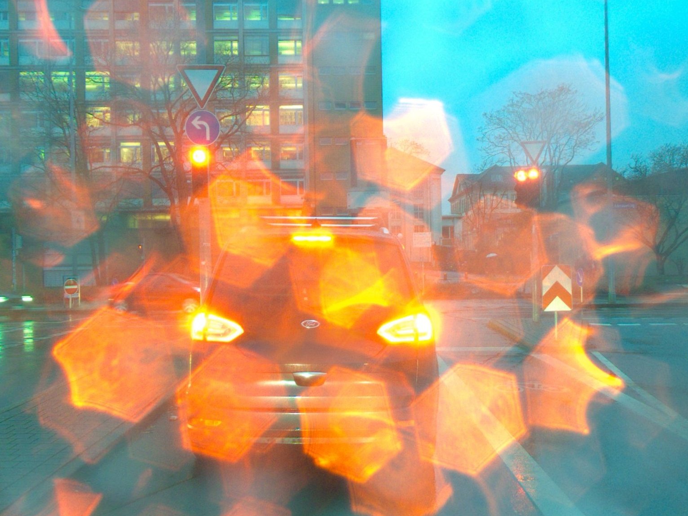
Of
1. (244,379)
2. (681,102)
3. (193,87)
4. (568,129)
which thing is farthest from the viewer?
(568,129)

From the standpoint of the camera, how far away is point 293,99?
503 inches

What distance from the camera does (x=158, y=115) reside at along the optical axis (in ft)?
40.9

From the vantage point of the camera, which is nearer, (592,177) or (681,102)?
(681,102)

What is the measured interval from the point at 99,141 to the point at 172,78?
158 centimetres

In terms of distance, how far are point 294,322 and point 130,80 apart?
882 centimetres

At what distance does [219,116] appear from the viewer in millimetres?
12614

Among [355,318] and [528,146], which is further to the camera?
[528,146]

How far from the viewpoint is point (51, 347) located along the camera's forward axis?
92.3ft

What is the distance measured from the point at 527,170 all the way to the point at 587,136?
341 centimetres

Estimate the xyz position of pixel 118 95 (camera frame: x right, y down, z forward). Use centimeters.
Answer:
(-375, -257, 1220)

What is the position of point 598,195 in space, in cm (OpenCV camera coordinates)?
(534, -124, 1512)

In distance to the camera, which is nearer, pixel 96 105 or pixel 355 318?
pixel 355 318

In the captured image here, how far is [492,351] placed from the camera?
12.5m

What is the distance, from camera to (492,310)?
41.2ft

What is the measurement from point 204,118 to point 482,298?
18.5 ft

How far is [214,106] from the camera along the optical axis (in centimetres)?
1260

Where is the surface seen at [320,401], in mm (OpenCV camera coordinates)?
(-153, 876, 4650)

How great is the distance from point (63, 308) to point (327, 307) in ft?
85.9

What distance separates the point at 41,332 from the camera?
92.3 feet

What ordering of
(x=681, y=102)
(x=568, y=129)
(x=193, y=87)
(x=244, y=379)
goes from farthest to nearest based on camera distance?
(x=568, y=129) → (x=193, y=87) → (x=681, y=102) → (x=244, y=379)

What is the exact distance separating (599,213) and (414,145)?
4.89 metres

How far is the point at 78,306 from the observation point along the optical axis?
28.8 m
